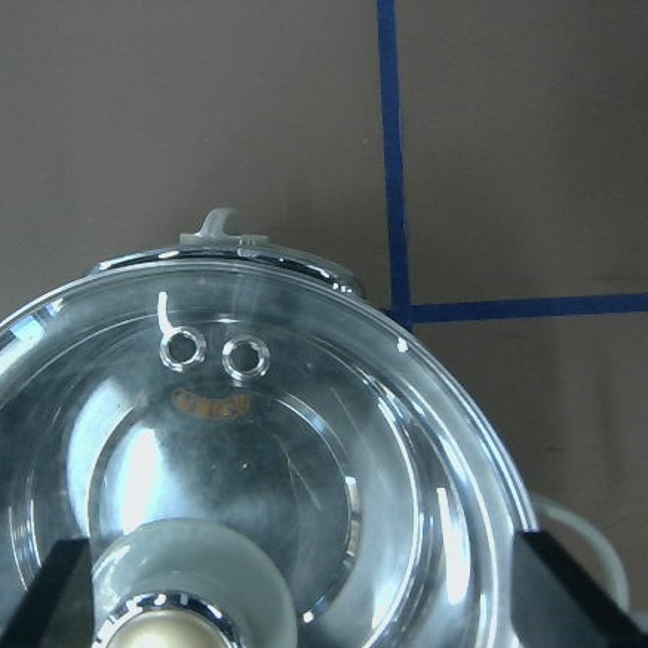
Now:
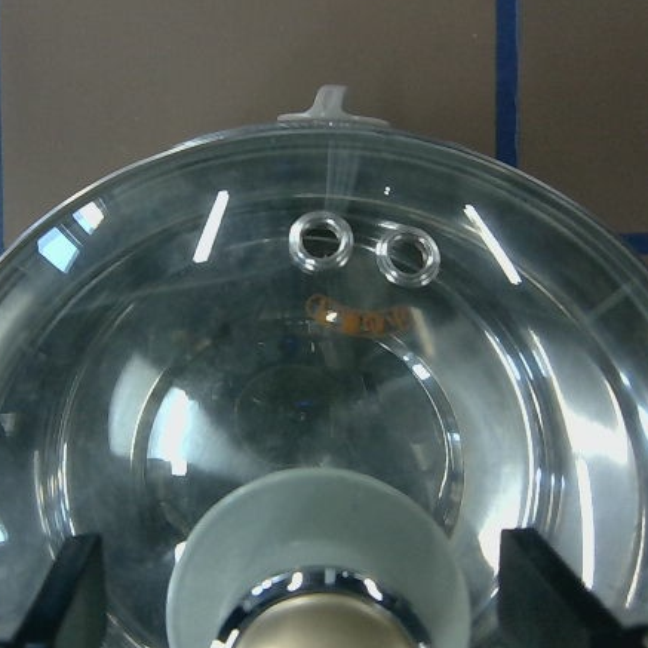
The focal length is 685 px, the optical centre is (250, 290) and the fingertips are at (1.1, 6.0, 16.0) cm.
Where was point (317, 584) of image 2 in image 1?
[175, 603]
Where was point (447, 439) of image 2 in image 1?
[345, 482]
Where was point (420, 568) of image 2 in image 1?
[255, 596]
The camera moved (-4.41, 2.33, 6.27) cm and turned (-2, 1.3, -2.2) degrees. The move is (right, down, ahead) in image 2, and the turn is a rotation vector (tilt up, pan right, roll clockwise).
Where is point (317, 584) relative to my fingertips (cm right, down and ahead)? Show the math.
In image 1: (175, 603)
Lens distortion: small
With the camera's turn undone = (175, 603) rotated by (2, -1.3, 2.2) degrees = (149, 572)
Shift in x = 149 - 317 = -168 px
Pixels from centre = 149 - 250 = -101 px
Depth = (focal length * move right - pixels from centre * move ahead) / shift = (685 * (-4.41) - (-101) * 6.27) / (-168) = (-3020.85 - (-633.27)) / (-168) = -2387.58 / (-168) = 14.2 cm
Right of the camera = (x - centre x) * depth / focal length = (317 - 250) * 14.2 / 685 = 1.4 cm
Down from the camera = (y - centre y) * depth / focal length = (584 - 290) * 14.2 / 685 = 6.1 cm
Offset = (right, down, depth) - fingertips = (1.4, 6.1, 14.2) - (1.1, 6.0, 16.0) = (0.3, 0.1, -1.8) cm
If I closed now, would that point be between the fingertips? yes
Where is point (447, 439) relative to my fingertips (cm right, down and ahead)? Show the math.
In image 1: (345, 482)
Lens distortion: small
With the camera's turn undone = (345, 482) rotated by (2, -1.3, 2.2) degrees = (322, 459)
Shift in x = 322 - 447 = -125 px
Pixels from centre = 322 - 250 = 72 px
Depth = (focal length * move right - pixels from centre * move ahead) / shift = (685 * (-4.41) - 72 * 6.27) / (-125) = (-3020.85 - 451.44) / (-125) = -3472.29 / (-125) = 27.8 cm
Right of the camera = (x - centre x) * depth / focal length = (447 - 250) * 27.8 / 685 = 8.0 cm
Down from the camera = (y - centre y) * depth / focal length = (439 - 290) * 27.8 / 685 = 6.0 cm
Offset = (right, down, depth) - fingertips = (8.0, 6.0, 27.8) - (1.1, 6.0, 16.0) = (6.9, 0.0, 11.8) cm
If I closed now, would that point be between the fingertips? no
